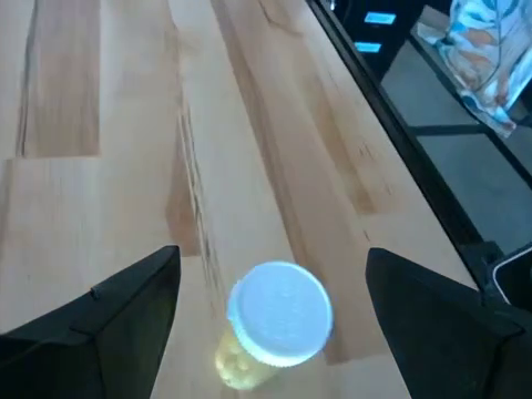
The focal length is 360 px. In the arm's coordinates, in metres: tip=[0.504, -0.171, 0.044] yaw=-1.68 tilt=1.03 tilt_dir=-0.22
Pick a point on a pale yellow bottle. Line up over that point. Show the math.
Pale yellow bottle: at (278, 316)
Spot straight below the gripper: (281, 265)
Gap right in the image ≈ -0.003 m
Gap up in the image ≈ -0.017 m
Image right, in the arm's axes = (cos(yaw), sin(yaw)) = (cos(-1.68), sin(-1.68)) = (-0.109, -0.994)
Image up, in the arm's axes = (-sin(yaw), cos(yaw)) = (0.994, -0.109)
Move = gap right × image right + gap up × image up = -0.003 × (-0.109, -0.994) + (-0.017) × (0.994, -0.109) = (-0.017, 0.005) m
Goal = tip + move = (0.504, -0.171) + (-0.017, 0.005) = (0.487, -0.166) m
Distance to move = √((-0.017)² + 0.005²) = 0.018 m
Lined up already (within 0.02 m)? 0.018 < 0.02, so yes
